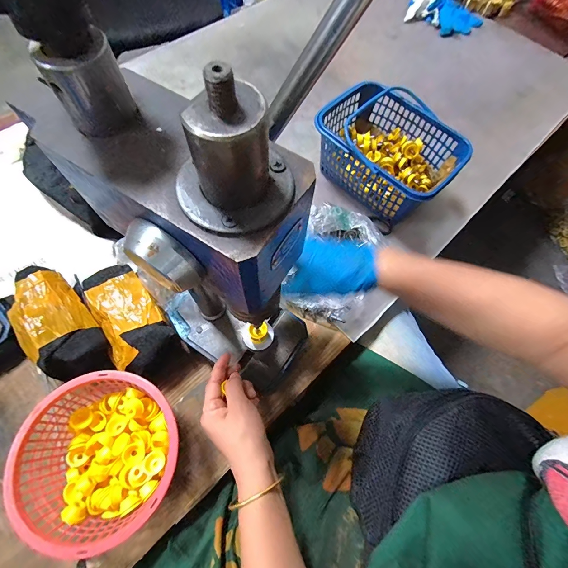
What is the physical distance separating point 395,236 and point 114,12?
4.340 ft

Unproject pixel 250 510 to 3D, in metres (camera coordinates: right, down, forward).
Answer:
(-0.032, 0.217, 0.293)

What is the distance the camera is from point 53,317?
0.40 meters

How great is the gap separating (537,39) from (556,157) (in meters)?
0.51

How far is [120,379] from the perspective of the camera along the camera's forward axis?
1.186 ft

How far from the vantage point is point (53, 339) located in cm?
38.8

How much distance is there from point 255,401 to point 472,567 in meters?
0.24

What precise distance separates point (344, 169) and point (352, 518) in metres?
0.50

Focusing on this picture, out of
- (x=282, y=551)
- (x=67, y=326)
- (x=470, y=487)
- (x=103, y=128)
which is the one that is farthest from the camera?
(x=67, y=326)

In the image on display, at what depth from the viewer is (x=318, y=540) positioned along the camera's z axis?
0.34 m

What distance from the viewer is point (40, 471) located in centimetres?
34.9

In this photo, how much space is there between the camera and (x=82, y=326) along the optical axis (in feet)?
1.34

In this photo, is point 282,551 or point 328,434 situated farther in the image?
point 328,434

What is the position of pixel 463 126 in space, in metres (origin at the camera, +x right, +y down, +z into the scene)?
(0.420, -0.368, 0.718)

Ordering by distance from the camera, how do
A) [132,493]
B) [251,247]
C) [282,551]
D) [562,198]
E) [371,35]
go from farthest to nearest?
[562,198]
[371,35]
[132,493]
[282,551]
[251,247]

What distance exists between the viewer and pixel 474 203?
24.29 inches

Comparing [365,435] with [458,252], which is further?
[458,252]

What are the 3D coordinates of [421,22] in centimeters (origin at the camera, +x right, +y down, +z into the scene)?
(36.8, -70.0, 82.1)

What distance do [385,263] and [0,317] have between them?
537 mm

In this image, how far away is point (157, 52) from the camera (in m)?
0.71

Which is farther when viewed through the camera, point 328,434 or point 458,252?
point 458,252

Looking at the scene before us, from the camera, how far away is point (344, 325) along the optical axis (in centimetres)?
49.1

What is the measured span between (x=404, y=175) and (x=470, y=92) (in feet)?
1.17
